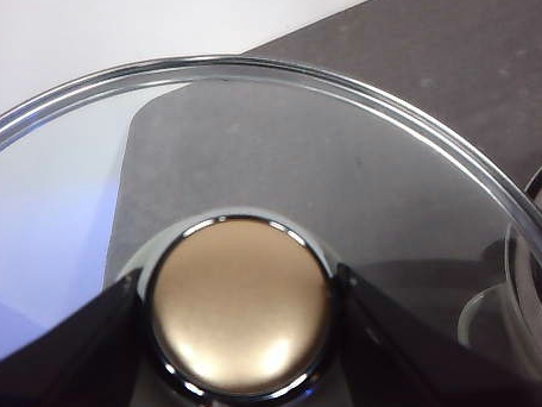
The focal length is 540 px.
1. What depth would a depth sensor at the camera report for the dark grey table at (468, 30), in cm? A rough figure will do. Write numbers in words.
sixty-seven centimetres
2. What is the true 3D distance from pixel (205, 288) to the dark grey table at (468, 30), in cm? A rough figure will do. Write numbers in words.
sixty-five centimetres
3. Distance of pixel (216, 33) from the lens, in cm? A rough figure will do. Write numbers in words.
eighty-one centimetres
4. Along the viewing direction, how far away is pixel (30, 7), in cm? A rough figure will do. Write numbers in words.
seventy-two centimetres
